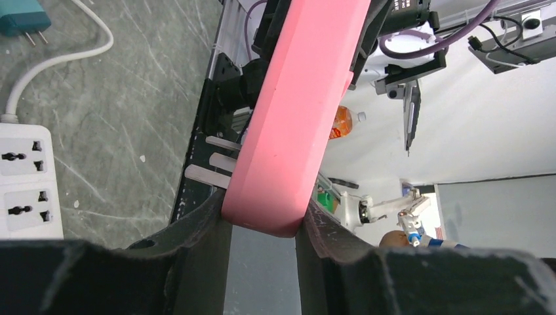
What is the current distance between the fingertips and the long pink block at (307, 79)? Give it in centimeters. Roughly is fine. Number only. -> 6
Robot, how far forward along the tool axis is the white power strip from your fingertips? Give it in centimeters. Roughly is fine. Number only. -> 5
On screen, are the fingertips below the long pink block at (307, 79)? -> yes
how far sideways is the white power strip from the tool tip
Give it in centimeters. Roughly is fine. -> 23 left
